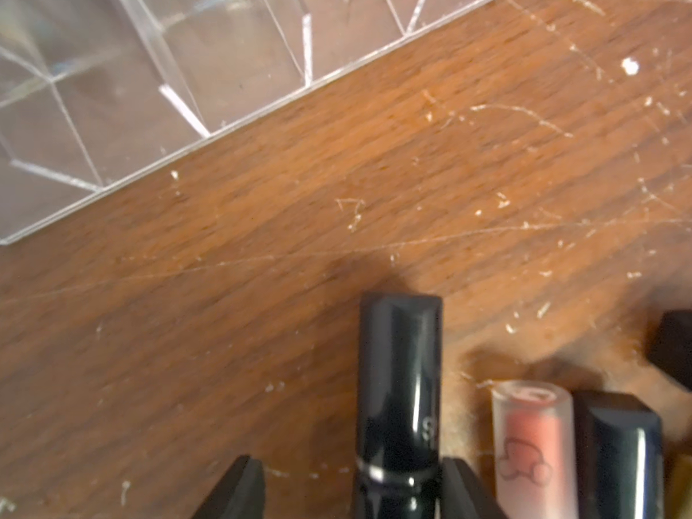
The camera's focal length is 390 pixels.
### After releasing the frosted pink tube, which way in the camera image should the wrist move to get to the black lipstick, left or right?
left

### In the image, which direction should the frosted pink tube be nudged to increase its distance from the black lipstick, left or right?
right

